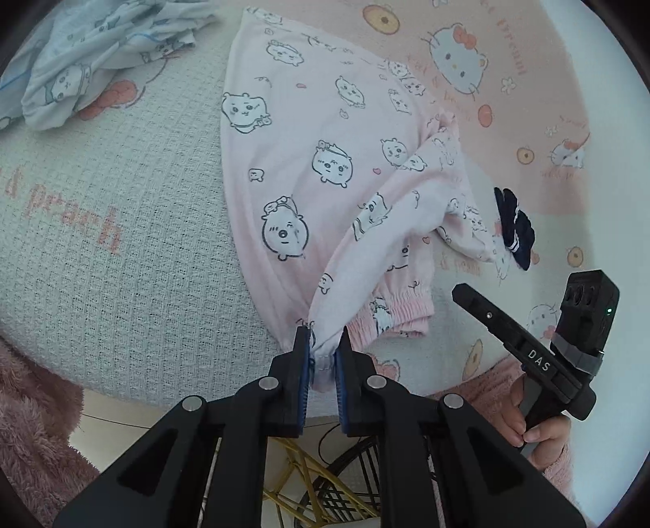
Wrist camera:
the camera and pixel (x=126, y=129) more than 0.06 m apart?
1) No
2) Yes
2
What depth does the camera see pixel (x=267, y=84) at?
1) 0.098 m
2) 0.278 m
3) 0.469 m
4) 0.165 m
4
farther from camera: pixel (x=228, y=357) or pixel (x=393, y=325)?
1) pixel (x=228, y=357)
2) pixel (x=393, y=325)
2
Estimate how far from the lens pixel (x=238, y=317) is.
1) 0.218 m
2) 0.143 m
2
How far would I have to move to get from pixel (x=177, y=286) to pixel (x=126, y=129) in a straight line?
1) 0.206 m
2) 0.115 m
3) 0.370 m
2
